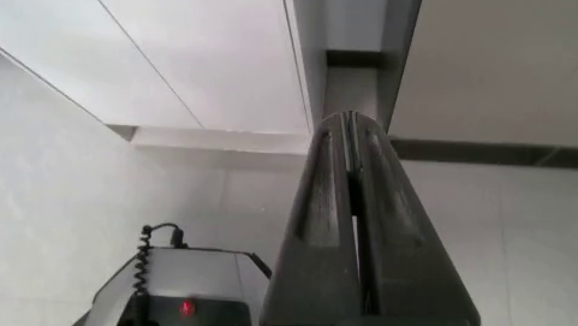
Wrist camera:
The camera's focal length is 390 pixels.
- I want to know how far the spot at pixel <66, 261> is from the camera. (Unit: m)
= 1.156
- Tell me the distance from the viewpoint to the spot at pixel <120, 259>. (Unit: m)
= 1.145
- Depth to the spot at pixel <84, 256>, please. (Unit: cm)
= 115.1
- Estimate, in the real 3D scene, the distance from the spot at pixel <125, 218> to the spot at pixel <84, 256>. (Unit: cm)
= 15.3
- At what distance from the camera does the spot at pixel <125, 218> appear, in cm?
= 114.8
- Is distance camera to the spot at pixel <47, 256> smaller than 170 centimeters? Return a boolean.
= True
